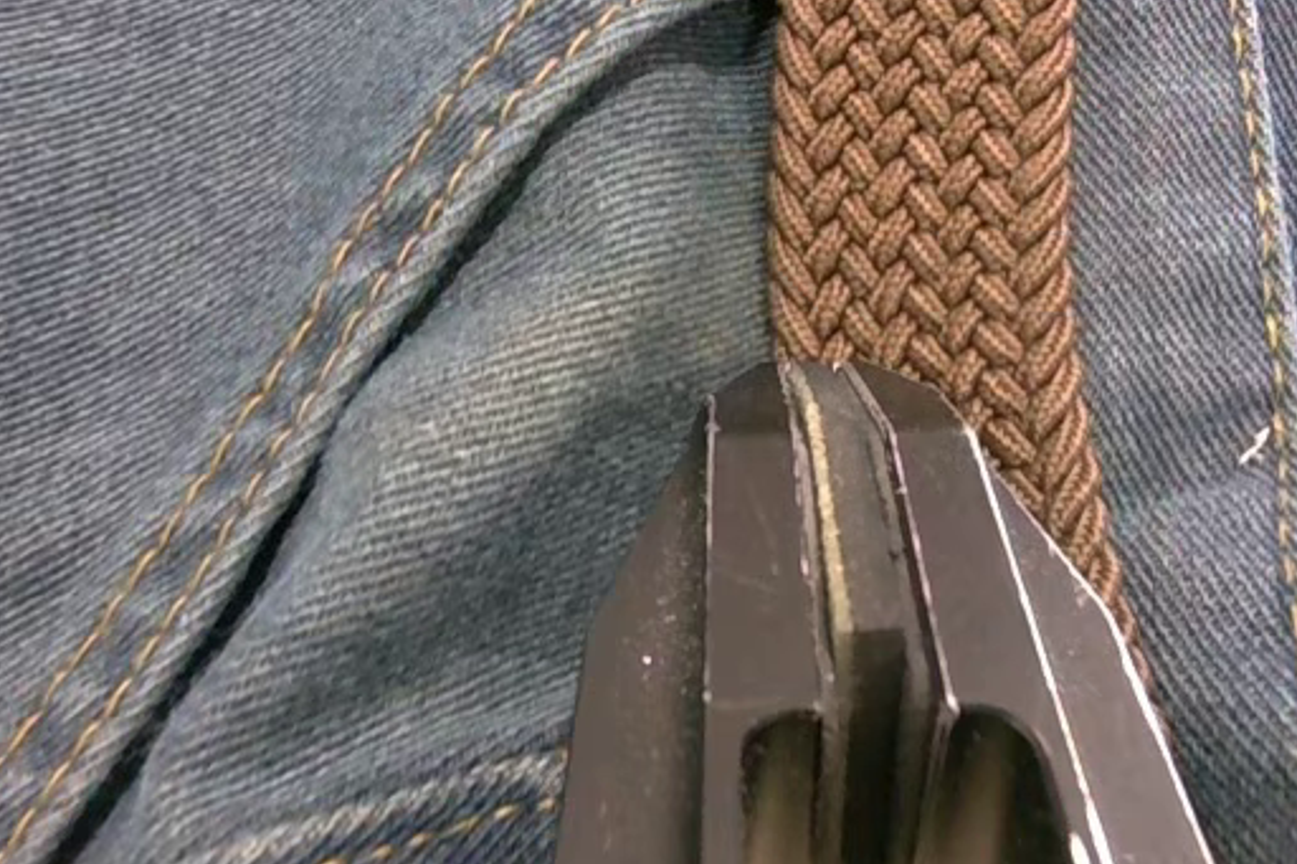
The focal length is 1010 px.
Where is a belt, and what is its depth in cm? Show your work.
Pixel: (930, 122)
Endpoints: (768, 196), (1070, 186)
Apparent size = sqrt((1070 - 768)^2 + (196 - 186)^2) = 302 px
Actual size: about 2.9 cm
Depth = focal length * actual size / apparent size = 1010 * 2.9 / 302 = 9.7 cm
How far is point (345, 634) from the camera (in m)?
0.077
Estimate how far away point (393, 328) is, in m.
0.091
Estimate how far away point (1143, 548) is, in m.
0.088
